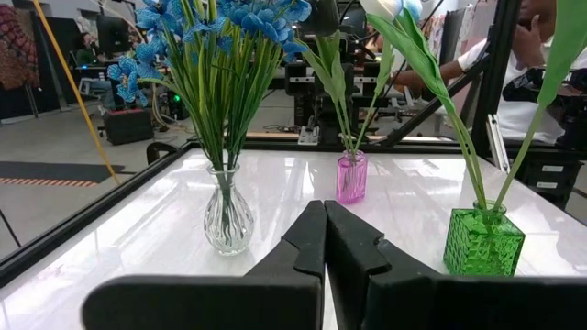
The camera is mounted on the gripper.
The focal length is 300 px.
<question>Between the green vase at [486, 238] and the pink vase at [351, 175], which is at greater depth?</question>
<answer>the pink vase</answer>
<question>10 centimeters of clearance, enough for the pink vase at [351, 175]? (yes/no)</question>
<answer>yes</answer>
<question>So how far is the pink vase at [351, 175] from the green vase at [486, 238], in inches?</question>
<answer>8.9 inches</answer>
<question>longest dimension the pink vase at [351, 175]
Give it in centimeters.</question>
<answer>7.7 centimeters</answer>
